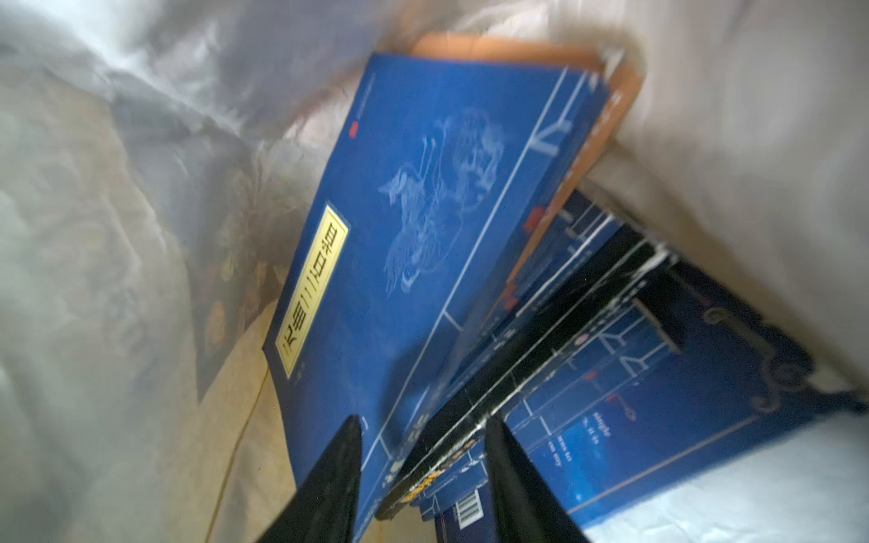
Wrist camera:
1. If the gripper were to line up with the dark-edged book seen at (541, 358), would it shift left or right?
Right.
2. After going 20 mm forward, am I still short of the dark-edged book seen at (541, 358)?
Yes.
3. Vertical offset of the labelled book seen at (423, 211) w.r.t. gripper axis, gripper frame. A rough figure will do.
55 mm up.
